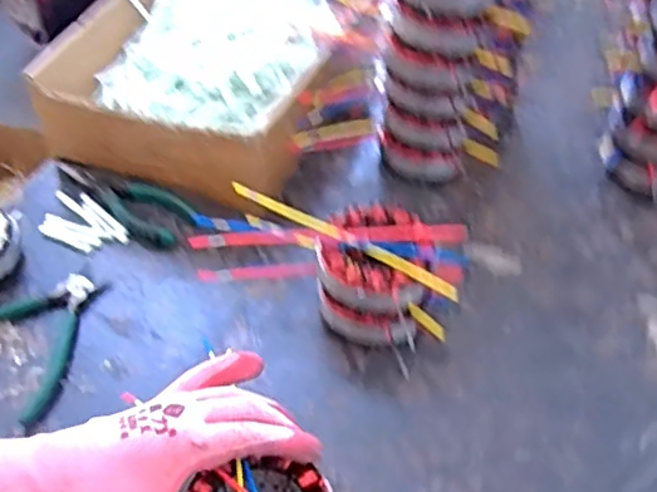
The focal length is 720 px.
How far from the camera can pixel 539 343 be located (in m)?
0.548

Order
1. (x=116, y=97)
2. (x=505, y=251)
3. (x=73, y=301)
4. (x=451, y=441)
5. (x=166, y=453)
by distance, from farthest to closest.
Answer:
(x=116, y=97)
(x=505, y=251)
(x=73, y=301)
(x=451, y=441)
(x=166, y=453)

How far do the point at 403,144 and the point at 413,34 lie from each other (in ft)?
0.364

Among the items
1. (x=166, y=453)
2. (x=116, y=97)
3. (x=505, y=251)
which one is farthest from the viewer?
(x=116, y=97)

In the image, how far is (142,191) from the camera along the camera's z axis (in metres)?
0.663

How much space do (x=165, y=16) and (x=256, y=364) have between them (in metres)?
0.471

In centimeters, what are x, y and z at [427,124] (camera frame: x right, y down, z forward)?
(8.5, -10.5, 65.7)

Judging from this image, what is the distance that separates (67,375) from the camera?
52.2 centimetres

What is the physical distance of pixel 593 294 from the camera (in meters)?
0.591

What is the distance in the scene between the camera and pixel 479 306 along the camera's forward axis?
22.39 inches

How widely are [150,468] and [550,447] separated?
0.265 meters

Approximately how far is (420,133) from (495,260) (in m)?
0.137

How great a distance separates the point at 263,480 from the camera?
436mm

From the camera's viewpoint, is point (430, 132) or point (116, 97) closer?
point (430, 132)

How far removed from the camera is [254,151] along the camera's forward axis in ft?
1.976

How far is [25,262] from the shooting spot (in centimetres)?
59.3

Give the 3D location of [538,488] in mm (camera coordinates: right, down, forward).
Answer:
(133, 157, 462)

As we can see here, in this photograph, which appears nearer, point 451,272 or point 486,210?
point 451,272

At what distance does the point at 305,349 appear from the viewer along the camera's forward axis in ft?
1.812

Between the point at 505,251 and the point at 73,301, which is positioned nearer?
the point at 73,301

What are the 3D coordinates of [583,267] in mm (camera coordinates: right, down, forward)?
(207, 20, 611)

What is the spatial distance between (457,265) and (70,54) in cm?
42.5

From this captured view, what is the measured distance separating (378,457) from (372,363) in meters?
0.080
